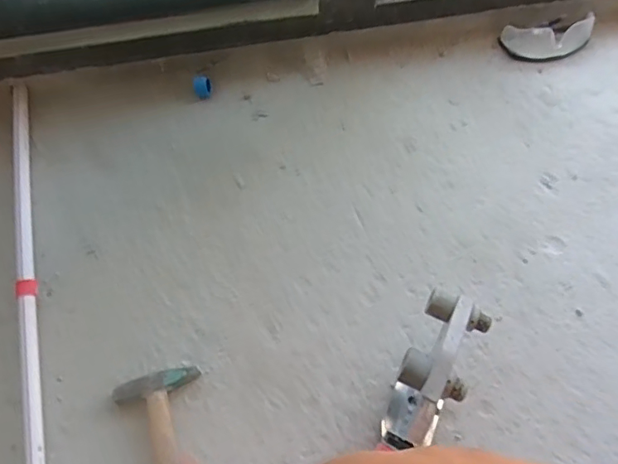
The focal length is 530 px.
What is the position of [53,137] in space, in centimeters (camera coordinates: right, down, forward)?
(-37.5, -13.8, 77.4)

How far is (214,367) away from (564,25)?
75.7 centimetres

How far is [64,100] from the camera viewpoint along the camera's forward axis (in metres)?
0.797

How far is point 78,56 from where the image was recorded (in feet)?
2.568

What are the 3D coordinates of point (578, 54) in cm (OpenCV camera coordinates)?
(43.5, -28.7, 85.2)

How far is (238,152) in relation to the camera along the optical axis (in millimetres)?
779

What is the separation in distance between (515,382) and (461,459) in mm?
357

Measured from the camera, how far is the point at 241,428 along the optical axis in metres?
0.624

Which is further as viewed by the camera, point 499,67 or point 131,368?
point 499,67

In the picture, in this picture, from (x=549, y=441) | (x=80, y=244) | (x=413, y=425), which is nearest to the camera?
(x=413, y=425)

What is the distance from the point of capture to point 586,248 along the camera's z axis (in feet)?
2.363

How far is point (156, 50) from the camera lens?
2.635 feet

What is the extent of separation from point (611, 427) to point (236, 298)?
480 mm

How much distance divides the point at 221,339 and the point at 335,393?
0.516ft

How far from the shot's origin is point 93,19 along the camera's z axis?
2.446 ft

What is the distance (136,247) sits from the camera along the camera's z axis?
0.715m

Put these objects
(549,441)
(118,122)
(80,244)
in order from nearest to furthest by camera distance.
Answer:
(549,441)
(80,244)
(118,122)

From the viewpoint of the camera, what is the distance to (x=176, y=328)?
2.196 ft

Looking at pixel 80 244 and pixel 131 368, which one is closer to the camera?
pixel 131 368

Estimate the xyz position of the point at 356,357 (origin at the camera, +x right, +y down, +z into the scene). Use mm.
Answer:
(59, 156, 657)

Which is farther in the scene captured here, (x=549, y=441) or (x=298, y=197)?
(x=298, y=197)

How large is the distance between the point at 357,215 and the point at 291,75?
258mm

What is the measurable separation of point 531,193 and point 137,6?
61.5cm
